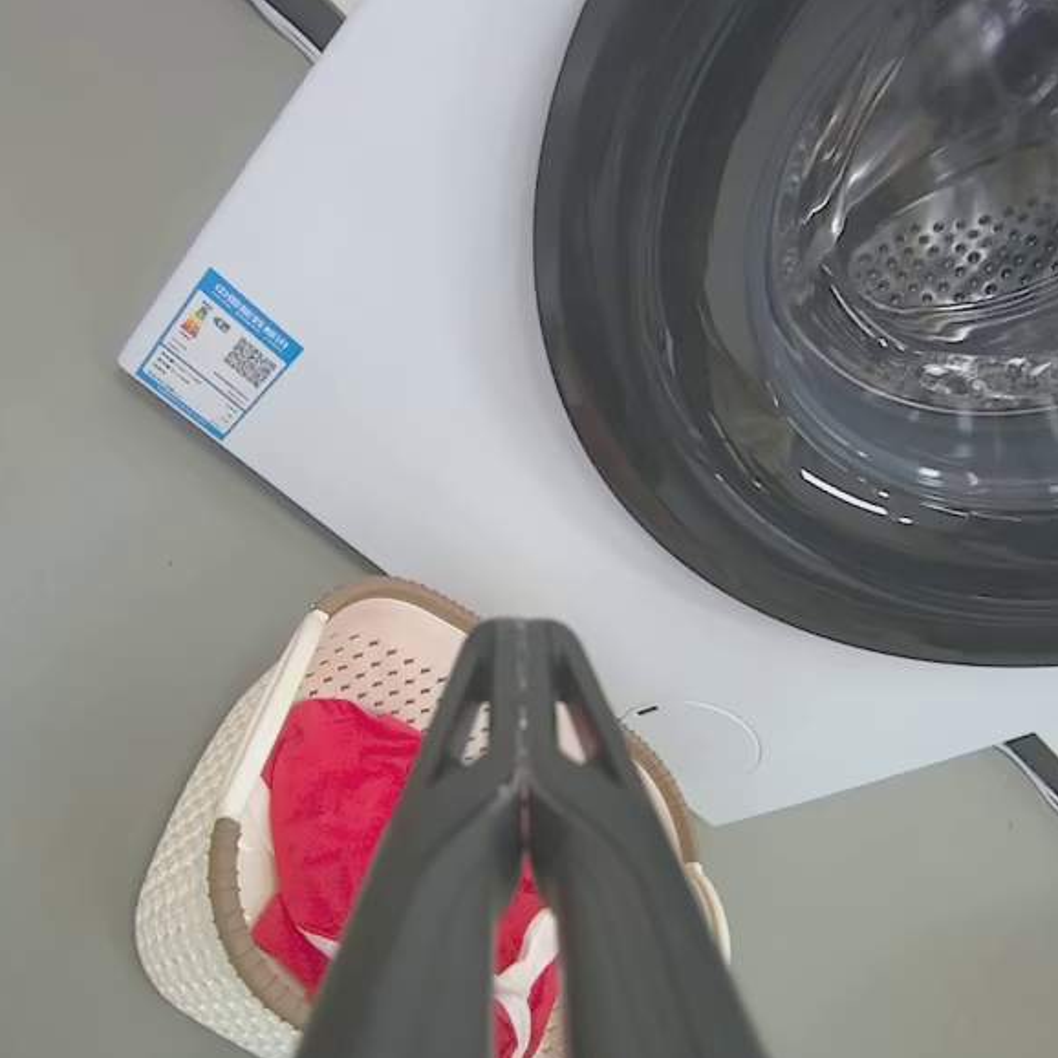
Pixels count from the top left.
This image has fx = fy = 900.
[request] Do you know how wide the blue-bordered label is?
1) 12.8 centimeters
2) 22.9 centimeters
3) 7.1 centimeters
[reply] 3) 7.1 centimeters
